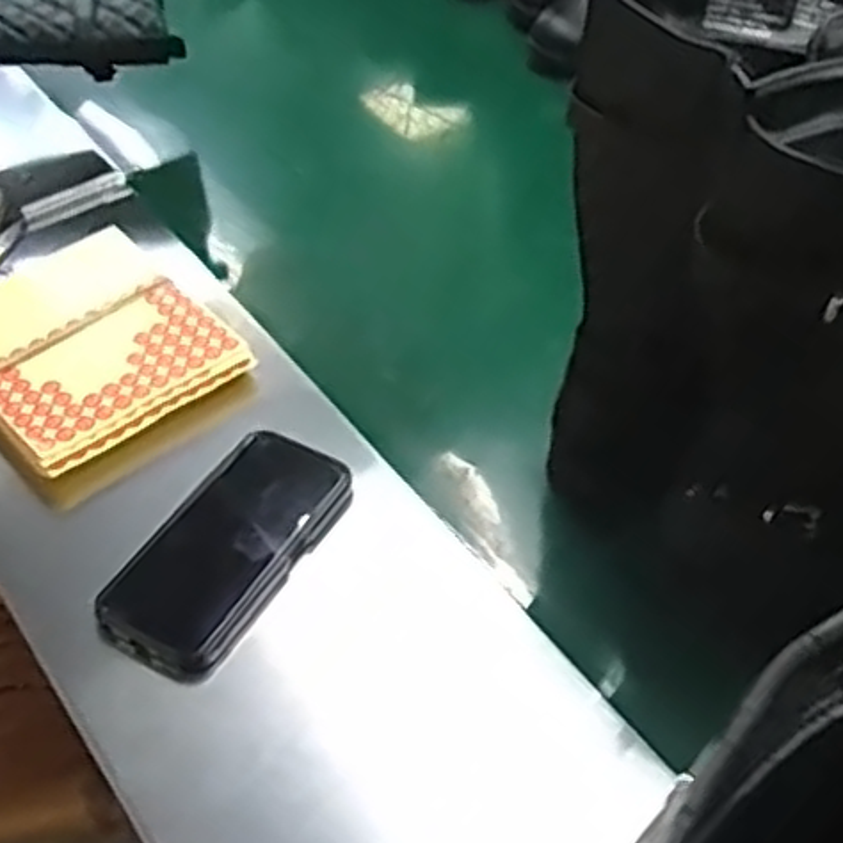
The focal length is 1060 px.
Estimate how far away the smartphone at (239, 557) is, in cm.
64.0
